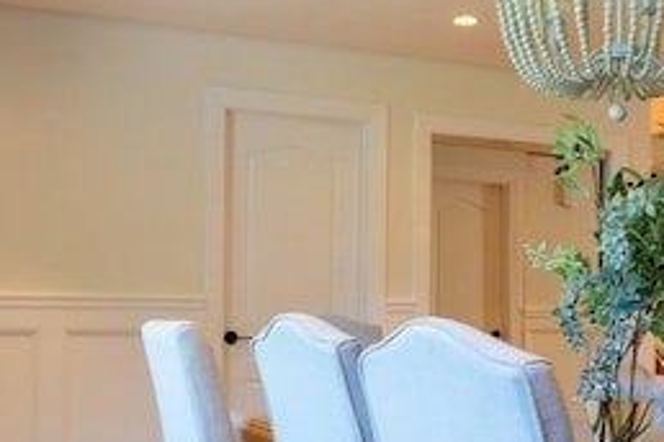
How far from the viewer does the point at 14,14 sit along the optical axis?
190 inches

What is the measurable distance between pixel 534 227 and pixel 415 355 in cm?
499

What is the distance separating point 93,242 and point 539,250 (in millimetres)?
3044

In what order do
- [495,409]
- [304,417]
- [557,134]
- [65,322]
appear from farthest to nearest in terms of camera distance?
[65,322], [557,134], [304,417], [495,409]

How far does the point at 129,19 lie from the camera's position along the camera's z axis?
4.92 m

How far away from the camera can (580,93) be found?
2371 millimetres

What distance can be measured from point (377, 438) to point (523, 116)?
4.37 m

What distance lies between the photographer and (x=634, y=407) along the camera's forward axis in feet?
7.26

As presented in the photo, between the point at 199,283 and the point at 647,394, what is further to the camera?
the point at 199,283

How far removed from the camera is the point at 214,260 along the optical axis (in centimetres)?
504

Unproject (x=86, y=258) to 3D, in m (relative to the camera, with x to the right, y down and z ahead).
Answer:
(-1.10, 0.18, 4.85)

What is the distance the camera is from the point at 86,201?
4876mm

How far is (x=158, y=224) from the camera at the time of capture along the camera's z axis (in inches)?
196

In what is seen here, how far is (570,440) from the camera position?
1.16m

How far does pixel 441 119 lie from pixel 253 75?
1012mm

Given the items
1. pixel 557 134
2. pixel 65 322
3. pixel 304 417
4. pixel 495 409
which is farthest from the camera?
pixel 65 322

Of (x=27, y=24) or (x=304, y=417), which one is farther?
(x=27, y=24)

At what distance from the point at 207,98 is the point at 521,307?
2212 mm

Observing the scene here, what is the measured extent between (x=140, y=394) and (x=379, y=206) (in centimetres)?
150

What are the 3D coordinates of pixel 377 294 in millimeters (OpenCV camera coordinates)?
(232, 373, 5269)

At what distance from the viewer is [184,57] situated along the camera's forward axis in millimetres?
5070

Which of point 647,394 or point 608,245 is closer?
point 608,245

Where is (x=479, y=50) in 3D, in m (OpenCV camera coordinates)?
(0.74, -0.84, 5.24)
